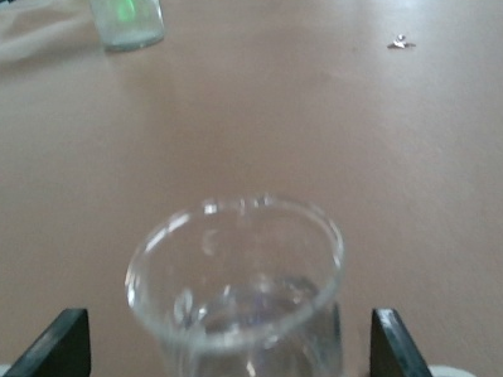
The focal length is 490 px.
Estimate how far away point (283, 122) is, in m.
0.312
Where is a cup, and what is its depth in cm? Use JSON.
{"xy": [232, 284], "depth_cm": 18.9}
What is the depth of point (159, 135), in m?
0.318
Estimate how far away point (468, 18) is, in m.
0.472
